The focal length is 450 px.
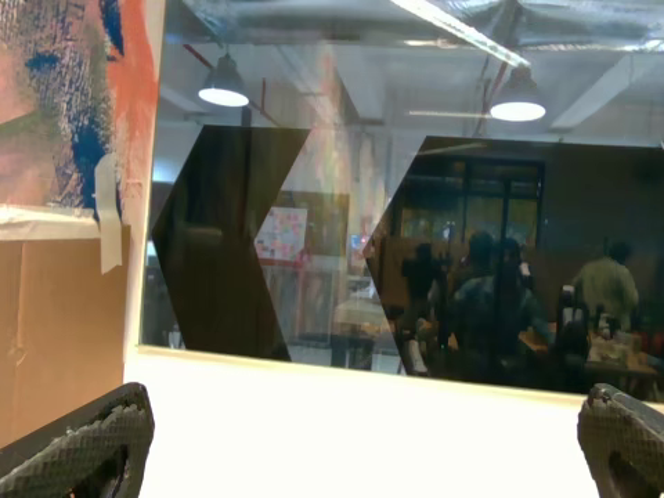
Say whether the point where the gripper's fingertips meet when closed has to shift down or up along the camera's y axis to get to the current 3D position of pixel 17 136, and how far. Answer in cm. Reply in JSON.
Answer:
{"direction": "up", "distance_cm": 17.9}

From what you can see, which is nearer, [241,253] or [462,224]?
[462,224]

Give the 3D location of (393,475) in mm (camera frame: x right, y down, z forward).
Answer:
(104, 382, 749)

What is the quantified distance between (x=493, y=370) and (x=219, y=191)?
576 millimetres

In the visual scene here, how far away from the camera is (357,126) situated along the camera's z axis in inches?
30.87

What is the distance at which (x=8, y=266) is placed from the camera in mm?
597

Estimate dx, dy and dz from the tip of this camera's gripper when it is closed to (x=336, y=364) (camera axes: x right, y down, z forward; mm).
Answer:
(4, 170, 699)

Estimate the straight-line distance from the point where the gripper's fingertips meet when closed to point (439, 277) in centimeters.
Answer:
68.9

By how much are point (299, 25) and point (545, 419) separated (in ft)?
2.582

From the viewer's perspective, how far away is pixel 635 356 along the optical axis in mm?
696

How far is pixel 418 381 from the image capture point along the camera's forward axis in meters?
0.758

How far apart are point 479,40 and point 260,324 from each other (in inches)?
24.51

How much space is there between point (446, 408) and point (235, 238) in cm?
47.1

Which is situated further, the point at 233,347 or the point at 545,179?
the point at 233,347

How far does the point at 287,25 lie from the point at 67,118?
0.387 meters

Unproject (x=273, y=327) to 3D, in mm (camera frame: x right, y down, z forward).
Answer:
(-104, 140, 815)

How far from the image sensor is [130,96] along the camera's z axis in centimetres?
79.5

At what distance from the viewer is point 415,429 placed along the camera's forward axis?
0.743 m

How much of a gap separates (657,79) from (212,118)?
0.764 meters

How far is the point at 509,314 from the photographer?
73.7 cm

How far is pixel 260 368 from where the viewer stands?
80.4 centimetres

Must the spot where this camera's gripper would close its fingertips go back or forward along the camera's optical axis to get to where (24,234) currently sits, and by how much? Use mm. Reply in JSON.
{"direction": "forward", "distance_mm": 519}

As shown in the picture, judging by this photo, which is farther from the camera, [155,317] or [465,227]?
[155,317]

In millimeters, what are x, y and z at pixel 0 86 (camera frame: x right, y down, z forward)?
(-406, -200, 576)

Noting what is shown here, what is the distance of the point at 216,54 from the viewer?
82.7cm
